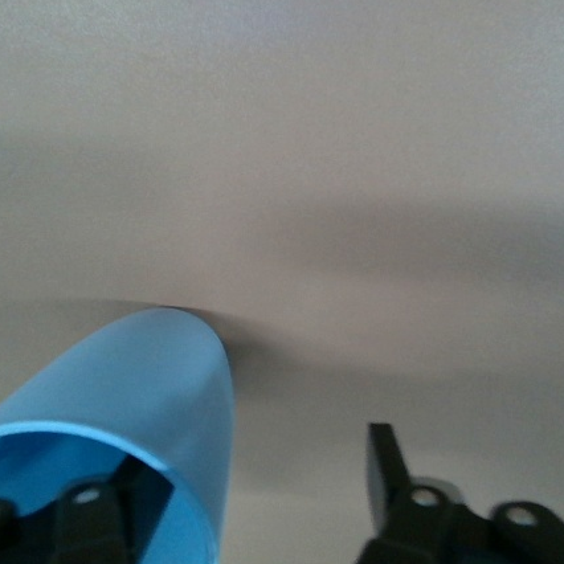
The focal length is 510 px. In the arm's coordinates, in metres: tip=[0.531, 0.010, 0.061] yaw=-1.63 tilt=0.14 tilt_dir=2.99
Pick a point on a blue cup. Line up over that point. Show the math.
Blue cup: at (141, 391)
Spot straight below the gripper: (283, 358)
Gap right in the picture ≈ -0.035 m
Gap up in the picture ≈ 0.029 m, ignoring height (the point only appears below the landing spot because of the viewpoint)
Picture right, in the arm's axes = (cos(yaw), sin(yaw)) = (cos(-1.63), sin(-1.63)) = (-0.059, -0.998)
Picture up, in the arm's axes = (-sin(yaw), cos(yaw)) = (0.998, -0.059)
Move = gap right * picture right + gap up * picture up = -0.035 * (-0.059, -0.998) + 0.029 * (0.998, -0.059) = (0.031, 0.033) m
New position = tip + move = (0.531, 0.010) + (0.031, 0.033) = (0.562, 0.043) m
Length of the move = sqrt(0.031^2 + 0.033^2) = 0.045 m
Lined up to begin with (within 0.02 m)? 0.045 >= 0.02, so no
